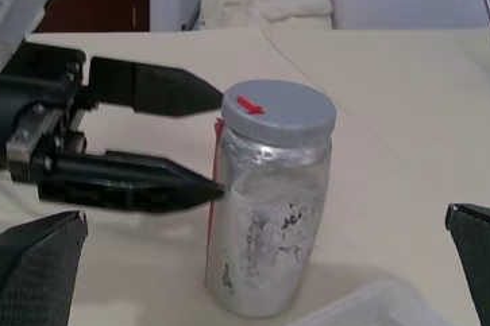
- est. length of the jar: 11.7 centimeters
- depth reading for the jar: 22.6 centimeters
